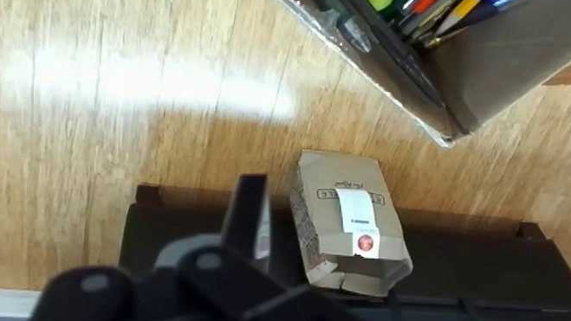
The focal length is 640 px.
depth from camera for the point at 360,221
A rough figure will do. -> The depth of the point at 360,221 is 1.5 m.
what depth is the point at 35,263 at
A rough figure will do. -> Along the camera's viewing axis, the point at 35,263 is 1.8 m out.
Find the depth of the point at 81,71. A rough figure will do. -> The point at 81,71 appears at a camera distance of 1.5 m.
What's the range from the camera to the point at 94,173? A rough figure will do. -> The distance from the camera to the point at 94,173 comes out to 1.7 m.
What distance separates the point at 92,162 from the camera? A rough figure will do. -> The depth of the point at 92,162 is 1.6 m.
